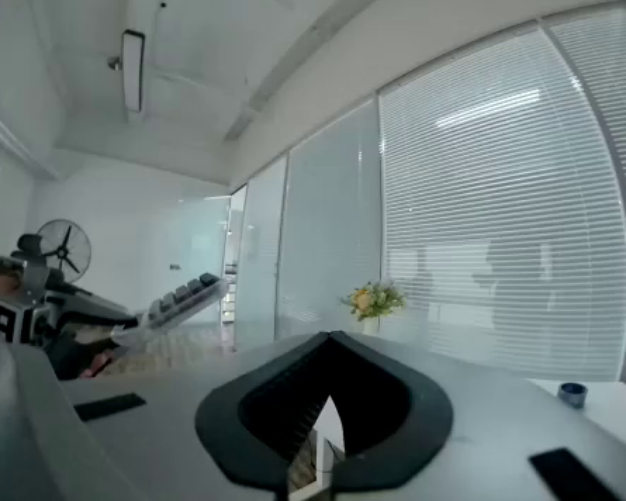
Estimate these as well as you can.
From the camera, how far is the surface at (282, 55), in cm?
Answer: 164.2
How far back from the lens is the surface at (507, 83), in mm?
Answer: 499
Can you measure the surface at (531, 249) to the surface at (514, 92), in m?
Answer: 0.646
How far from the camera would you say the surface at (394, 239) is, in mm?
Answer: 958
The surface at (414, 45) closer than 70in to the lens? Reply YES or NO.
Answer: YES
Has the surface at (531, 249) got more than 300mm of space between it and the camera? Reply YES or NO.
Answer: YES
